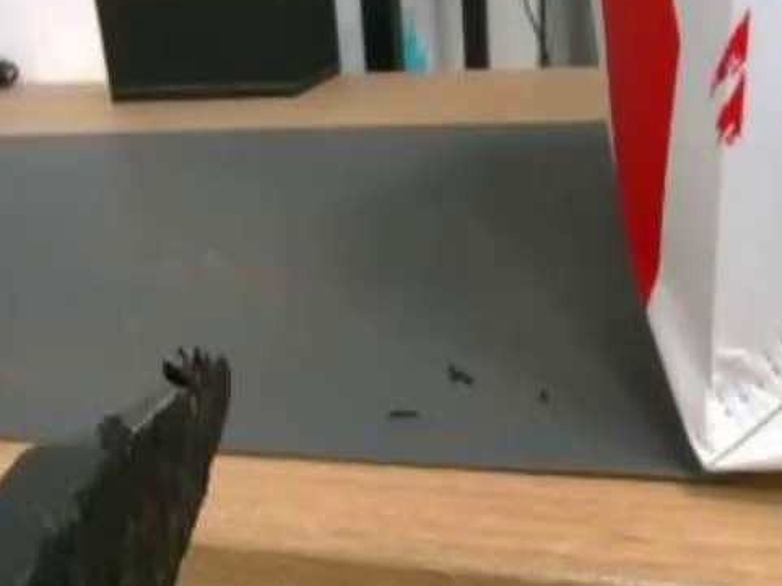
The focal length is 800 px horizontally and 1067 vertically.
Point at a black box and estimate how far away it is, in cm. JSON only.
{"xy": [210, 28], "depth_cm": 76.4}
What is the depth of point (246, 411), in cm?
30.1
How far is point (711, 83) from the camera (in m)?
0.214
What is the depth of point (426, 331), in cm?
34.3
